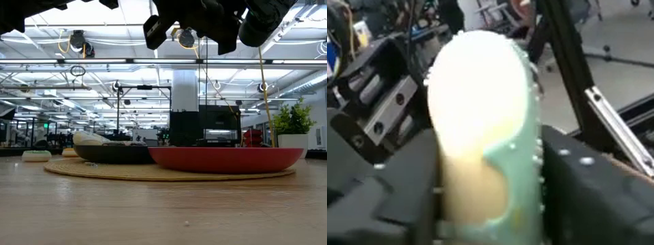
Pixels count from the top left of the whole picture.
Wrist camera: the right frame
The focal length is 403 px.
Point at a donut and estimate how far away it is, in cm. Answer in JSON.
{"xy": [481, 124], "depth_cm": 8.2}
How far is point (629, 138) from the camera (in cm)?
56.5
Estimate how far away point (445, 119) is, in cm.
8.6
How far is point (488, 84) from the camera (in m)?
0.085
